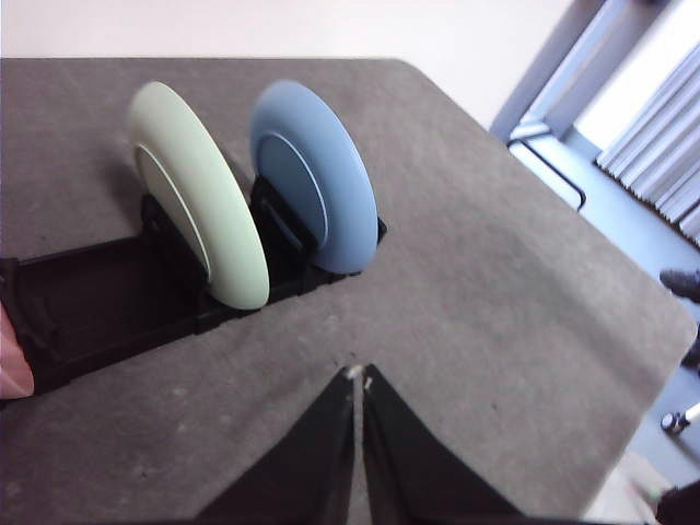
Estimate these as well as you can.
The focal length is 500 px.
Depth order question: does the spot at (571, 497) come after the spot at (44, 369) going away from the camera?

Yes.

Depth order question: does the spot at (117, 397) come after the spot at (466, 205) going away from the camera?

No.

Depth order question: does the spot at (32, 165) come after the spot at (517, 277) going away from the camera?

No.

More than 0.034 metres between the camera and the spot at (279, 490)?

Yes.

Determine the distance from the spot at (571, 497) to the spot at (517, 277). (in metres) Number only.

0.309

